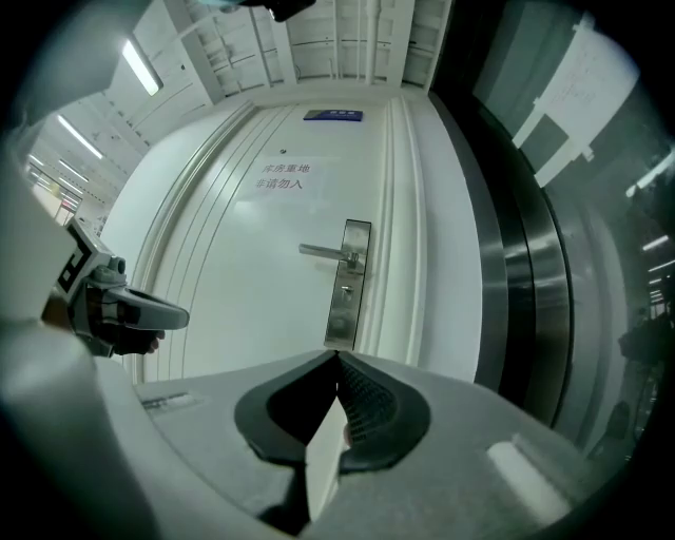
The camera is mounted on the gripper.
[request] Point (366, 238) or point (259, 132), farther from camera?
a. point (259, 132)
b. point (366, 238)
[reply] a
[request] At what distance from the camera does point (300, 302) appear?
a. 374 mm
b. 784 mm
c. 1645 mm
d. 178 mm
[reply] a
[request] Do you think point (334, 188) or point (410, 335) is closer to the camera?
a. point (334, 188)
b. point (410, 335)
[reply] b
